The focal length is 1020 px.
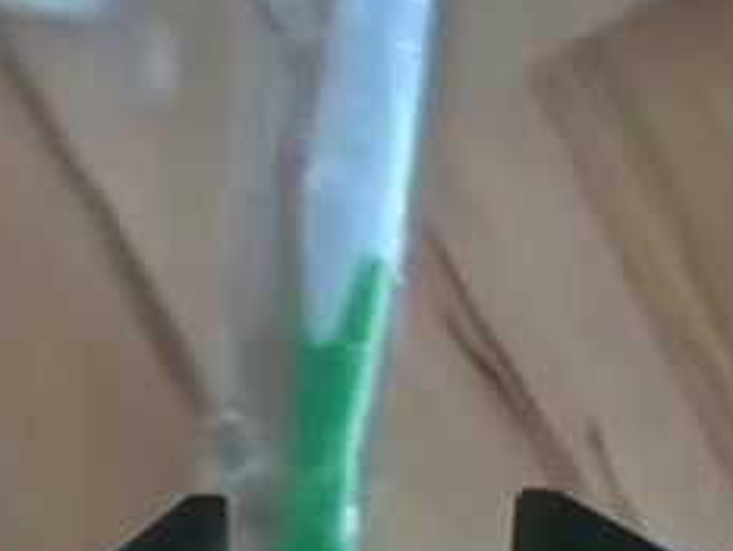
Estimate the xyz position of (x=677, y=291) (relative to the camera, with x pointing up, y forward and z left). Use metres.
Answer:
(-0.002, 0.129, -0.038)

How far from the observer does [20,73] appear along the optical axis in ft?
0.445

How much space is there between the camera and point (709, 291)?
128mm

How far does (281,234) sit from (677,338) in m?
0.052

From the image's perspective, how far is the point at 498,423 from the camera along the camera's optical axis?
13.2cm

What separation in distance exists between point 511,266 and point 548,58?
0.084 feet

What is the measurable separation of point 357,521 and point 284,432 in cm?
1.5

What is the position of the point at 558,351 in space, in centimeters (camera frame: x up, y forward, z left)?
(-1.0, 13.1, -2.4)

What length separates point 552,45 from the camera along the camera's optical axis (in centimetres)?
12.9

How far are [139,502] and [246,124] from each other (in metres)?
0.054

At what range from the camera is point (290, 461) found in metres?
0.131

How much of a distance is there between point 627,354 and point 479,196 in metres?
0.027

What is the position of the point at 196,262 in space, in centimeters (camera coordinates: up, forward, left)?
(0.2, 13.5, 2.3)

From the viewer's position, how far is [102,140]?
135 millimetres

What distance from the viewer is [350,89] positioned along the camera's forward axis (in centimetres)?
12.5

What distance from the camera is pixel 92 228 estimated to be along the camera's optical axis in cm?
13.6

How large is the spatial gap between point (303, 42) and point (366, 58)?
0.036 ft

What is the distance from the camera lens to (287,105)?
5.20 inches
